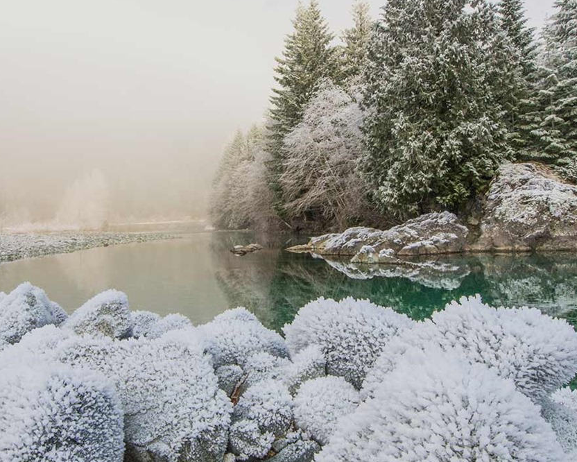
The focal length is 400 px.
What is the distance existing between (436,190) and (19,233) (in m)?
32.4

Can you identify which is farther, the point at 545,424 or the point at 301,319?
the point at 301,319

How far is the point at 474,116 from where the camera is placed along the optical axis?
14.9 metres

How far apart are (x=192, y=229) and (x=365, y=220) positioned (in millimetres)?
27983

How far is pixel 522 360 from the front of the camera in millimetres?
1721

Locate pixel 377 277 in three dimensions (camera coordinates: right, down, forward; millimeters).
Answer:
(2183, 1100, 10283)

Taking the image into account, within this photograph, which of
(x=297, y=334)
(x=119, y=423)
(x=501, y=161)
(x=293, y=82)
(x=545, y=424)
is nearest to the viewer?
(x=545, y=424)

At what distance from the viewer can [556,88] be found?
628 inches

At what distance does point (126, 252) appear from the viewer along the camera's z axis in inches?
722

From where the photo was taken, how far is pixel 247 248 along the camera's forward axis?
58.8 ft

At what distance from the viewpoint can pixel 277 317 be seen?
689 cm

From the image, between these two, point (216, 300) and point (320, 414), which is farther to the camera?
point (216, 300)

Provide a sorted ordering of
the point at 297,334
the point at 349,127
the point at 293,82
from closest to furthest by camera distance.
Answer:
the point at 297,334 → the point at 349,127 → the point at 293,82

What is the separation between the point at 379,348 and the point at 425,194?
1407 cm

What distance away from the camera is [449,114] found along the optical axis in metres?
15.0

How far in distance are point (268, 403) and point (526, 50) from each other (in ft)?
72.7

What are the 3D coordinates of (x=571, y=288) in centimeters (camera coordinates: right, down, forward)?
(532, 104, 809)

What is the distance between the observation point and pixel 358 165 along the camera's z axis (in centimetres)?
1792

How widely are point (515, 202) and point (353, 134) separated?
843cm

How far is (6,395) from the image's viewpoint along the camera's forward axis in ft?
5.33

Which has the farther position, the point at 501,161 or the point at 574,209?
the point at 501,161

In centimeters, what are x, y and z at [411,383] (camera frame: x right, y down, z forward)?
(40, 50, 140)

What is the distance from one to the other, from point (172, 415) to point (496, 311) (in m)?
1.60
